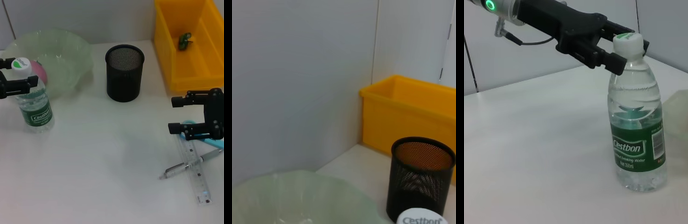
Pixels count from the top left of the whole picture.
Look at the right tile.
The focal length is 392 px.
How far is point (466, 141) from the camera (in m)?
0.65
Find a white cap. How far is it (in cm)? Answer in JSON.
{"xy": [627, 41], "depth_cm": 40.6}
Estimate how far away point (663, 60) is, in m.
0.88
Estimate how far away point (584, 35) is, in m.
0.43
